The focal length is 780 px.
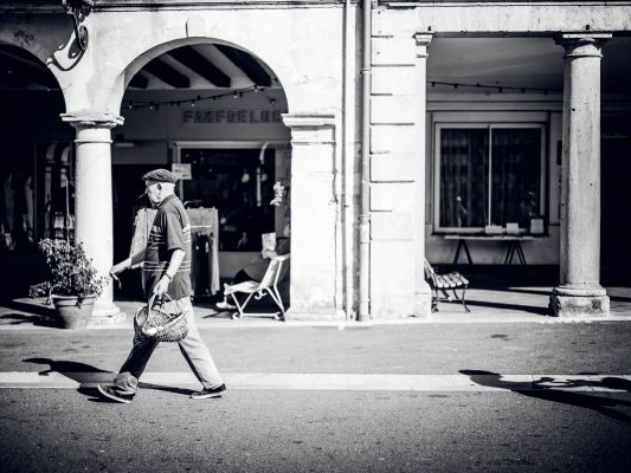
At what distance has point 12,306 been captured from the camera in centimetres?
1256

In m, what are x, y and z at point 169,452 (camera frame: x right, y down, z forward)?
(-1.02, 1.52, 5.46)

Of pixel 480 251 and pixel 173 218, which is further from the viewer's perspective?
pixel 480 251

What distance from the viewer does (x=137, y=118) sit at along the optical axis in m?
16.7

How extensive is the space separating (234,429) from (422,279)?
5583mm

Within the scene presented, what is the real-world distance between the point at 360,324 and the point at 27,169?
10.1 metres

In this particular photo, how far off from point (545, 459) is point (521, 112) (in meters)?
13.6

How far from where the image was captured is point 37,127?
17.2 meters

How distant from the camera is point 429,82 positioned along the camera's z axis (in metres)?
16.7

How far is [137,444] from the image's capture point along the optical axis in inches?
222

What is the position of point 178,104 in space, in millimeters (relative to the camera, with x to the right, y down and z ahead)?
(-2923, -2809, 16561)

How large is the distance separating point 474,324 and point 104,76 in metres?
6.18

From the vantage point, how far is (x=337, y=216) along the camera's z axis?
35.9ft

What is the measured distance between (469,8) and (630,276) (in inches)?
313

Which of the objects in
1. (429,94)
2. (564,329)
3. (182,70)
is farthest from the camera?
(429,94)

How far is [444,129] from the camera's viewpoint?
18008mm

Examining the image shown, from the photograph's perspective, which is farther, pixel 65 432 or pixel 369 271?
pixel 369 271

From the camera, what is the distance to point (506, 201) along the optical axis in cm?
1819

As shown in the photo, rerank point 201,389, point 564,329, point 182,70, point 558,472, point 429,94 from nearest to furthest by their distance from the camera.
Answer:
point 558,472, point 201,389, point 564,329, point 182,70, point 429,94

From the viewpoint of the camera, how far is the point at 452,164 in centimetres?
1811

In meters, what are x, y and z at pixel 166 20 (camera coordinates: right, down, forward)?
(-2.08, -3.01, 10.83)

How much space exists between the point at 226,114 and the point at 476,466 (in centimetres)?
1244

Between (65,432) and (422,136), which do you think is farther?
(422,136)
